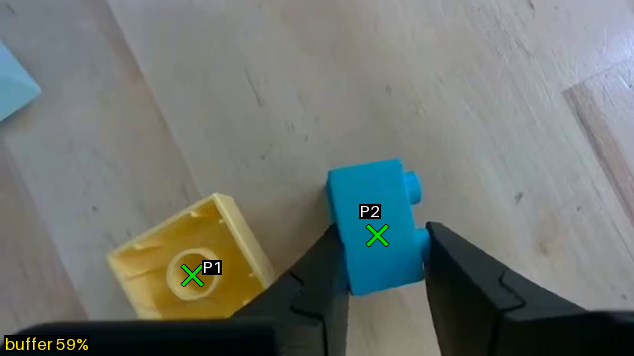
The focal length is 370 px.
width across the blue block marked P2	19 millimetres.
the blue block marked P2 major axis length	32 millimetres.
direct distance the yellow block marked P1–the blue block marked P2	51 millimetres.
